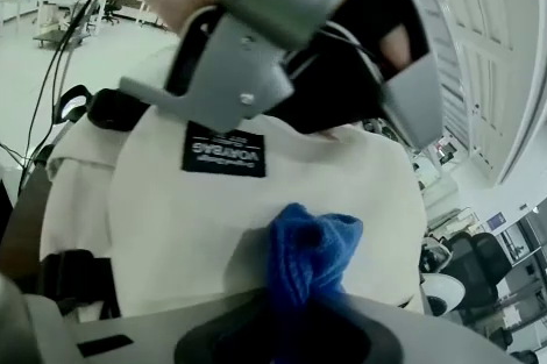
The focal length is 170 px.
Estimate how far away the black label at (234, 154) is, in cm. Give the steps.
True size: about 4.4 cm
Opposite edges: (184, 146), (265, 159)
Apparent size = sqrt((265 - 184)^2 + (159 - 146)^2) = 82 px
Distance = focal length * true size / apparent size = 170 * 4.4 / 82 = 9.1 cm
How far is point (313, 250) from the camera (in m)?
0.075
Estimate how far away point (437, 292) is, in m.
0.584
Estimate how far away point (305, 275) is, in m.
0.072
